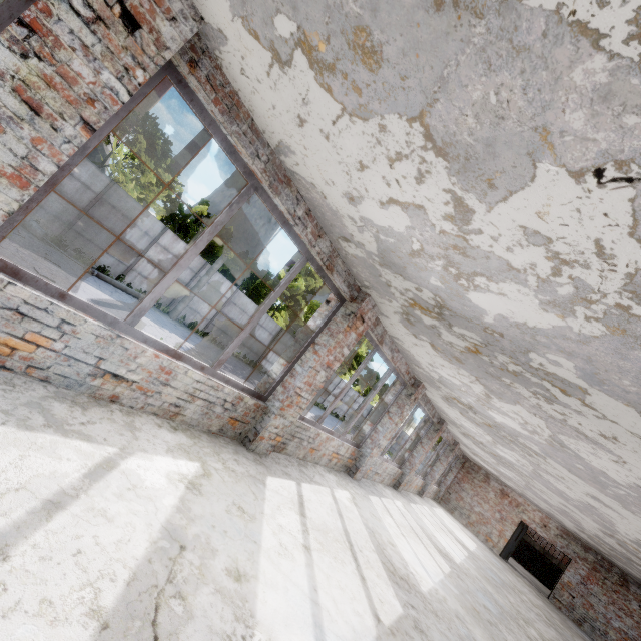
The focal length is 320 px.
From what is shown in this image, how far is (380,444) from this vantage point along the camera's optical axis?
875 centimetres

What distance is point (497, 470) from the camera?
14.6 meters

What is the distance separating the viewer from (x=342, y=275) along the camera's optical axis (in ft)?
16.7

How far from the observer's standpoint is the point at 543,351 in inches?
126

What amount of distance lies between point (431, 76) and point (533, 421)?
5.46 metres

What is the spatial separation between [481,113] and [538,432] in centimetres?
575

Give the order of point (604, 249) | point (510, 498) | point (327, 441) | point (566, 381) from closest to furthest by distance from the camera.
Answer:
point (604, 249)
point (566, 381)
point (327, 441)
point (510, 498)

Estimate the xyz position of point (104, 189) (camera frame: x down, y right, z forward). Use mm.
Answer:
(-5888, -9723, 14438)

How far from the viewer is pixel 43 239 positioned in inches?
504

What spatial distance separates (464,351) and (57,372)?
15.9 ft

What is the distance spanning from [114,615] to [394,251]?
3531 mm

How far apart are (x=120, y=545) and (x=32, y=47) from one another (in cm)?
317

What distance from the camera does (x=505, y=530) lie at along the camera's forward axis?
56.6ft

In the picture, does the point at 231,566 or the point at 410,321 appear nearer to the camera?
the point at 231,566

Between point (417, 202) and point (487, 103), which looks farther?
point (417, 202)

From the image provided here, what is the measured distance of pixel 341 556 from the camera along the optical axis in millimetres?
4105

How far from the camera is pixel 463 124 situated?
1.76m

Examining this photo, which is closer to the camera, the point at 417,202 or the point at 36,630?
the point at 36,630

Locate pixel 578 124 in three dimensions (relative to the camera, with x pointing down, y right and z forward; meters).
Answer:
(-0.86, 1.13, 1.40)

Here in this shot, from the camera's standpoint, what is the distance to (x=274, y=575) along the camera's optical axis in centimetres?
287

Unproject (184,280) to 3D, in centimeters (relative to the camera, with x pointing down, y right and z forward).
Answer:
(-231, -793, 1873)

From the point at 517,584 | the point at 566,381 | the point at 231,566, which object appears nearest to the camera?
the point at 231,566

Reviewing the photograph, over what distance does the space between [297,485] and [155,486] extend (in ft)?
9.69
